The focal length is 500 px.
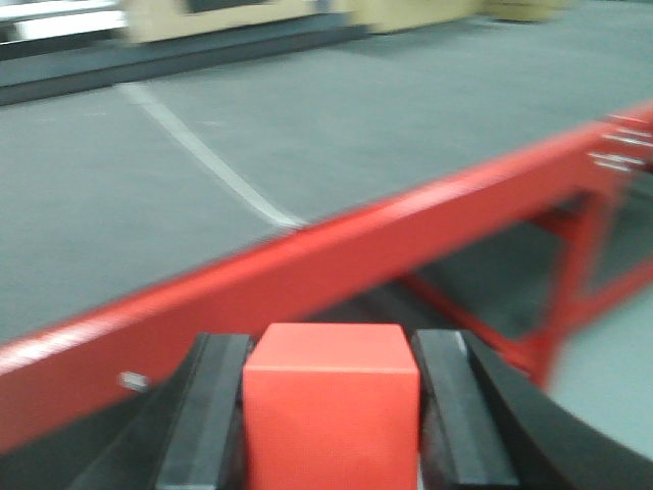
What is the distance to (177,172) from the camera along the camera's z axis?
2.514 feet

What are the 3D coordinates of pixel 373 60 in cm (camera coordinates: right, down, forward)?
(12.1, -42.5, 129.9)

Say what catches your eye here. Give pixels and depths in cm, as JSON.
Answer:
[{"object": "red table rail", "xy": [306, 255], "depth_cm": 57.0}, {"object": "magnetic block", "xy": [332, 413], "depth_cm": 9.6}]

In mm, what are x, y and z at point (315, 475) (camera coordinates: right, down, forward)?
(-2, 48, 97)

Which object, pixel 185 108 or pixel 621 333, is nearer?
pixel 185 108

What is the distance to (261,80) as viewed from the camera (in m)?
1.204

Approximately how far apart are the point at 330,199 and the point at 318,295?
13.2cm

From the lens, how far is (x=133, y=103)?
109.3 centimetres

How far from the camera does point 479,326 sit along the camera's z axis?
52.16 inches

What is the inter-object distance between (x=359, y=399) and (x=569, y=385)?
4.705 feet

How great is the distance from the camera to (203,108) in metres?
1.033

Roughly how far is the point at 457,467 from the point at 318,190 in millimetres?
617

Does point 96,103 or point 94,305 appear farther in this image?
point 96,103

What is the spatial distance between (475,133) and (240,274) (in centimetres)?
49.2

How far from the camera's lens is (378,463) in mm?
97

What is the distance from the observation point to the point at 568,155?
774 millimetres

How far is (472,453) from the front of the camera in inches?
3.05
